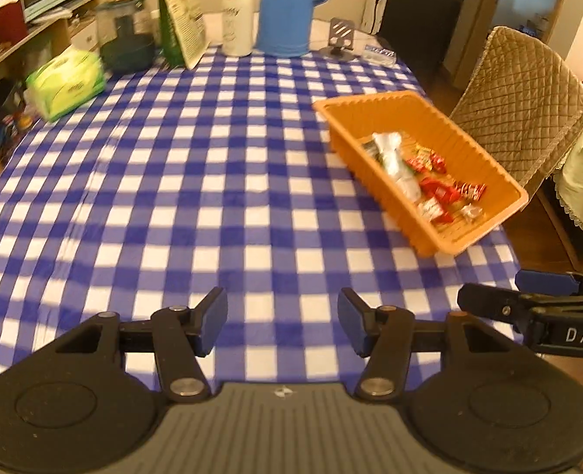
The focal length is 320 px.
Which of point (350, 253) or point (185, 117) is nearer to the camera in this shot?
point (350, 253)

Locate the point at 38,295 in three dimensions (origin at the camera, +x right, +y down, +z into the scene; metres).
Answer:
(-0.274, 0.069, 0.272)

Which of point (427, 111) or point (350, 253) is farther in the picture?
point (427, 111)

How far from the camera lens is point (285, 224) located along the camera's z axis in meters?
0.374

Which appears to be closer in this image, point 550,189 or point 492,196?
point 492,196

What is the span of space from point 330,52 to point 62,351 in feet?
2.694

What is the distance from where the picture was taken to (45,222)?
1.074 ft

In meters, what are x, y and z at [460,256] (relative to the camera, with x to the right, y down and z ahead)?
(0.218, 0.028, 0.379)

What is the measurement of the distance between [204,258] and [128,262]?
3.31 inches

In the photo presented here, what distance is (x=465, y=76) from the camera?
2.466 meters

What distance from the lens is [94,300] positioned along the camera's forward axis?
0.937 feet

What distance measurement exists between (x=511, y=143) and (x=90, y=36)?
5.578 ft

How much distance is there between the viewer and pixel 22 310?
0.258 m

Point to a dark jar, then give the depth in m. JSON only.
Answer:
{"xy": [126, 35], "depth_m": 0.496}

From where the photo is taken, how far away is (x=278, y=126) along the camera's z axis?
1.592 ft

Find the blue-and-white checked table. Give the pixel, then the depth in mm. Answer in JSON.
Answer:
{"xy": [169, 183], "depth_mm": 390}

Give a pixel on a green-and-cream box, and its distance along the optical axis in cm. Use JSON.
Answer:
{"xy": [180, 8], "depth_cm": 51.4}

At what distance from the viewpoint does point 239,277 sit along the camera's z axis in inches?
12.82

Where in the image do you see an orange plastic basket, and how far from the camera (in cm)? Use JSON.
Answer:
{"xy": [382, 107], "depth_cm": 47.6}

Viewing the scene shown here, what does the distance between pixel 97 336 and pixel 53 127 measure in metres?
0.553

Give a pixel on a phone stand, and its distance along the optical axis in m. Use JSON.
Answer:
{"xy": [341, 38], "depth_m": 0.650}

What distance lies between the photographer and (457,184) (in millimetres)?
449

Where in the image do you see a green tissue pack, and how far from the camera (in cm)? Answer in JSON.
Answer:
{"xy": [67, 80], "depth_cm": 42.3}
